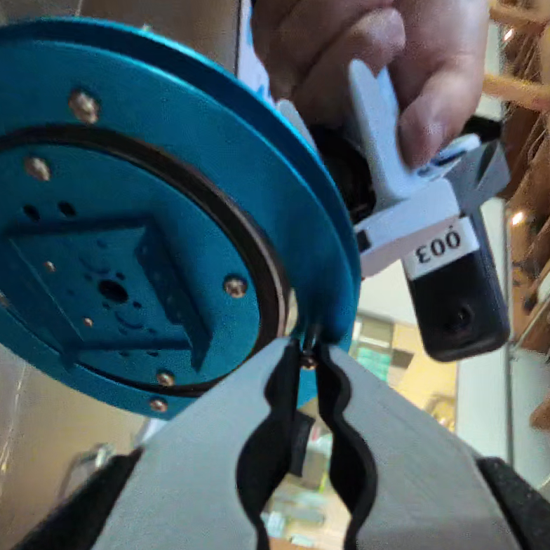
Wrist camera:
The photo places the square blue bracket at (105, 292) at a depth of 154 mm.
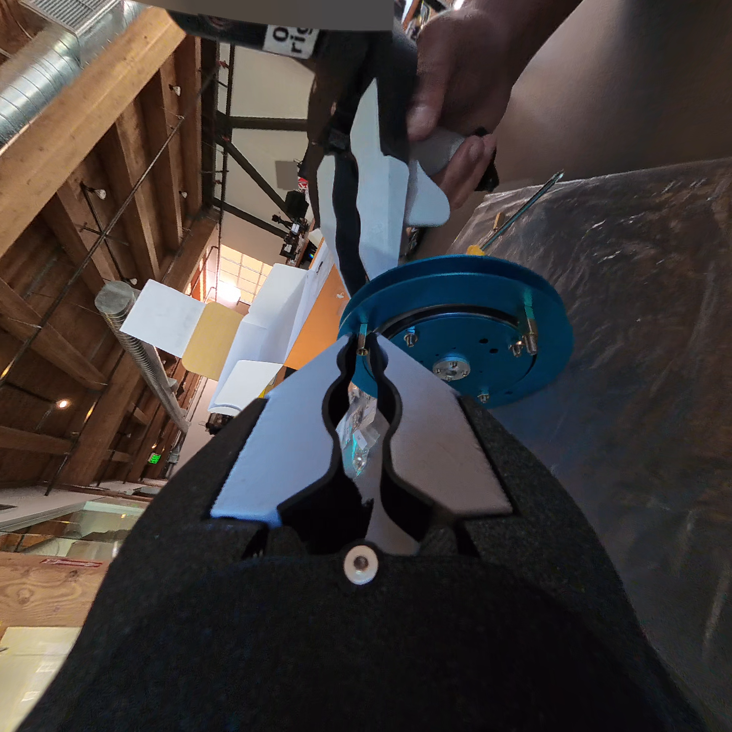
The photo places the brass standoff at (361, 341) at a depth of 140 mm.
